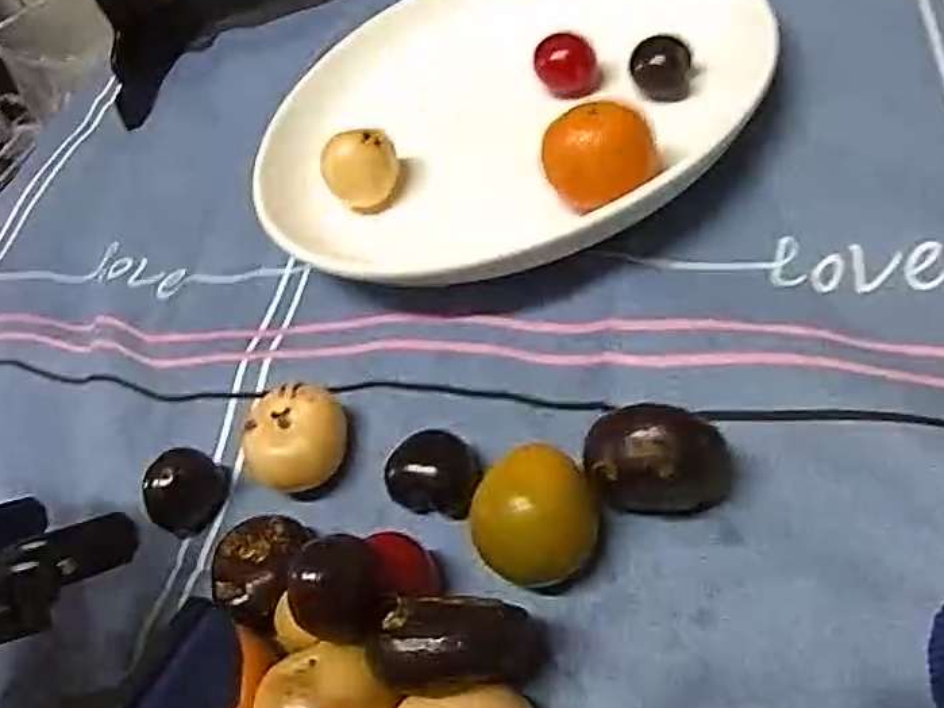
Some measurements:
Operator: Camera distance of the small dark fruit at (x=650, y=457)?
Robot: 23.0 cm
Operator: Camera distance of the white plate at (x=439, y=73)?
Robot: 43.4 cm
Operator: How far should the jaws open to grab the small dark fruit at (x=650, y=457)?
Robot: 4.2 cm
